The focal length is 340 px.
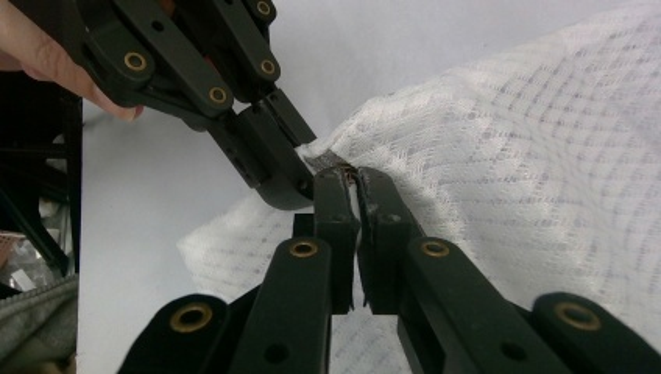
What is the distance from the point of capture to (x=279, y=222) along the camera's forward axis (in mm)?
162

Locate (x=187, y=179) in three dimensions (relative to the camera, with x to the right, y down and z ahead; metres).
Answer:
(-0.082, -0.004, 0.196)

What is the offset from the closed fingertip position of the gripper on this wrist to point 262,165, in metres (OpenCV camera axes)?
(-0.032, -0.014, 0.004)

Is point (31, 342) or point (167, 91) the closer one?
point (167, 91)

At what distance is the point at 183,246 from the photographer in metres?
0.176

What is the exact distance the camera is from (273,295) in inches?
2.20

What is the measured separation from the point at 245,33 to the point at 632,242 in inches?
5.92

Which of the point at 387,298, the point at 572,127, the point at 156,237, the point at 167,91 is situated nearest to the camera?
the point at 387,298

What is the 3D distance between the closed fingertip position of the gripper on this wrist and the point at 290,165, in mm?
26

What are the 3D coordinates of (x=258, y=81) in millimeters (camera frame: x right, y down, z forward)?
(-25, -37, 118)

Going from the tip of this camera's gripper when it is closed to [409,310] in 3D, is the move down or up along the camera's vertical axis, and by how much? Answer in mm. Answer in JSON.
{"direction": "down", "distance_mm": 20}

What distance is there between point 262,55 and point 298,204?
54 mm

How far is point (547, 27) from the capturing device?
0.164 metres

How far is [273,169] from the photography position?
0.114m

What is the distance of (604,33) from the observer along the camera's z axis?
0.143 metres

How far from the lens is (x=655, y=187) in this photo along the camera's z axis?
0.118m

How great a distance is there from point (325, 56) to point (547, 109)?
0.409 ft

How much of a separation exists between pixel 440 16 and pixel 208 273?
0.186 meters

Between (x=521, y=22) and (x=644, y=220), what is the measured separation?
110 mm

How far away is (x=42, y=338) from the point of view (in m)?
0.280

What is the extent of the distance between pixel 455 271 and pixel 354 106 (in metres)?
0.134

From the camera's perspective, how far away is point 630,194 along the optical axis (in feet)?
0.393

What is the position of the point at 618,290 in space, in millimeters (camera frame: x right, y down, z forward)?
(91, 33, 106)

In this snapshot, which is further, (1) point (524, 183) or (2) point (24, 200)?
(2) point (24, 200)

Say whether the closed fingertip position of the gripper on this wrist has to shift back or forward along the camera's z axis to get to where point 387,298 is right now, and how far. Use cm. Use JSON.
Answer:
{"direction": "back", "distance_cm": 3.6}

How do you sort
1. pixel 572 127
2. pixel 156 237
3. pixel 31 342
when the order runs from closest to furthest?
pixel 572 127 → pixel 156 237 → pixel 31 342

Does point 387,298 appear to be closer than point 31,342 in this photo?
Yes
